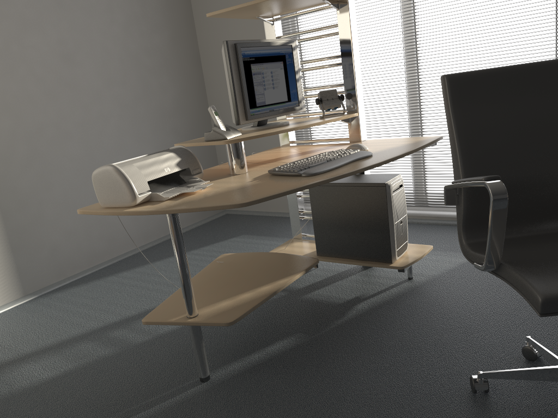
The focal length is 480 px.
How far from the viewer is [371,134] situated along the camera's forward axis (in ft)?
11.7

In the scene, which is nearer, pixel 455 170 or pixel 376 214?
pixel 455 170

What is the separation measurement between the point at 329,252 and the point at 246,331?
0.68 metres

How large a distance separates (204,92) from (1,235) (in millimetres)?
2058

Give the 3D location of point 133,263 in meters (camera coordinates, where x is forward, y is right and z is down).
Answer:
(3.47, -1.05, 0.39)

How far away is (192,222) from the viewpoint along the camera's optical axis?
419 centimetres

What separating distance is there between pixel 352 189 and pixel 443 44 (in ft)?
4.76

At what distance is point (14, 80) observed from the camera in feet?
9.66

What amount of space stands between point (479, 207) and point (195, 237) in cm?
268

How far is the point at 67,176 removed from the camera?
3243 millimetres

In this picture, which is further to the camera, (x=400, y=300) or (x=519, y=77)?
(x=400, y=300)

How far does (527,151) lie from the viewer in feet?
5.02

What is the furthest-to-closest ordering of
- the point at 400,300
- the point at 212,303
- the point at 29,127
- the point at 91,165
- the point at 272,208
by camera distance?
the point at 272,208 > the point at 91,165 > the point at 29,127 > the point at 400,300 > the point at 212,303

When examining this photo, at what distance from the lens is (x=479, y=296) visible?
7.49ft

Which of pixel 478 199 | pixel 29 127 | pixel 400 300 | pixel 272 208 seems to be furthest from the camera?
pixel 272 208

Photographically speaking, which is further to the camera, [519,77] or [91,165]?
[91,165]

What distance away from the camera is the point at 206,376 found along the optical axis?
1.90 meters

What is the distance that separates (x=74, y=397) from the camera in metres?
1.92

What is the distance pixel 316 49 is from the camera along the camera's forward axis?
3.76 metres

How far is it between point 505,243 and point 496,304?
2.44 feet

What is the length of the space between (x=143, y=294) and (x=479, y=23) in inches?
103

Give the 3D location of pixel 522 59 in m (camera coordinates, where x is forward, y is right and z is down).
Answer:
(2.88, 1.45, -0.89)

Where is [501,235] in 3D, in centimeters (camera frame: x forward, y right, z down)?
(126, 58, 7)
